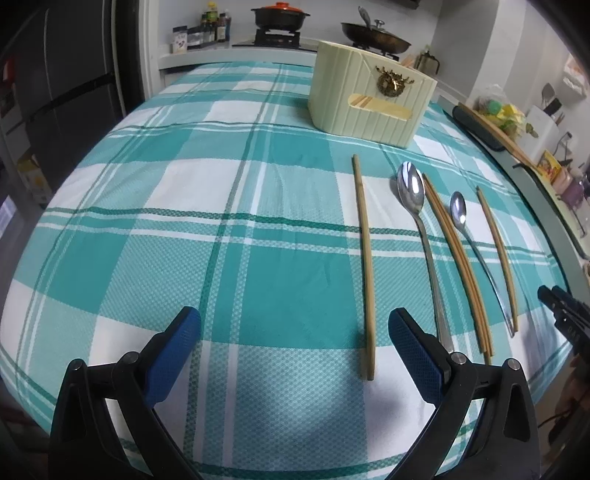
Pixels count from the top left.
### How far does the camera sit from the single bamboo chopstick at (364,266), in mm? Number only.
161

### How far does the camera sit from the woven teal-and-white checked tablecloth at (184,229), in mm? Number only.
160

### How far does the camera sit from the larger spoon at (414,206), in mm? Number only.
204

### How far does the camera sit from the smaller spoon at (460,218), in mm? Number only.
203

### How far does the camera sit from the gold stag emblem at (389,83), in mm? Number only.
211

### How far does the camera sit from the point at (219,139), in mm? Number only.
241

